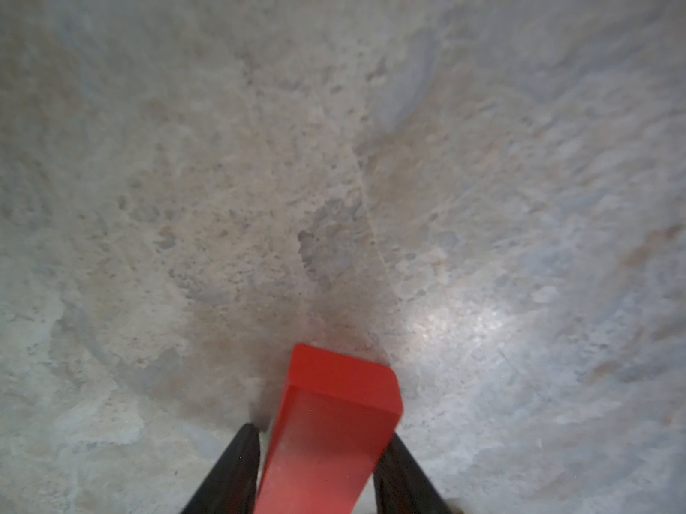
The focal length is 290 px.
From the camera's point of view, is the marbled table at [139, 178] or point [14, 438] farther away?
point [14, 438]
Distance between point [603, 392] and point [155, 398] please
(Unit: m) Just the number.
0.133
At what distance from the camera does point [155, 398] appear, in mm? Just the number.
84
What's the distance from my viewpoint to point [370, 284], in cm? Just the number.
7.0
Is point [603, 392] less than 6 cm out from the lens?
no
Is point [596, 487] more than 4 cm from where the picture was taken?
yes
